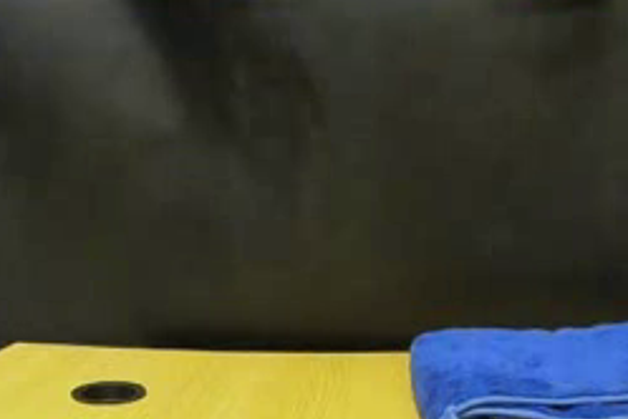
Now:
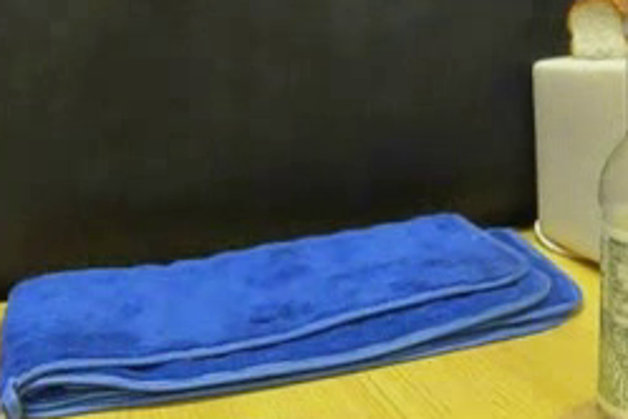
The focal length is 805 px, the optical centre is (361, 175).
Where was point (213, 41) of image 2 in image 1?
[612, 138]
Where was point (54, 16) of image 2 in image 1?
[476, 104]
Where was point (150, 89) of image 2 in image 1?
[554, 175]
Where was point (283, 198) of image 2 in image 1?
out of view
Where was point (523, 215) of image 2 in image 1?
out of view
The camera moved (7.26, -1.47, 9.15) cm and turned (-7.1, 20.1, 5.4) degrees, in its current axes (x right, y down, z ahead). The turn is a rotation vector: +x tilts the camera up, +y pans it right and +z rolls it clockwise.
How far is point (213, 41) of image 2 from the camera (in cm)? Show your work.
Same point in image 1: (612, 138)
Lens distortion: too large to triangulate
Depth by eye ≈ 55.2 cm
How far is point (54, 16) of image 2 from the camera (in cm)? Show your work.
Same point in image 1: (476, 104)
Lens distortion: too large to triangulate
Depth by eye ≈ 51.5 cm
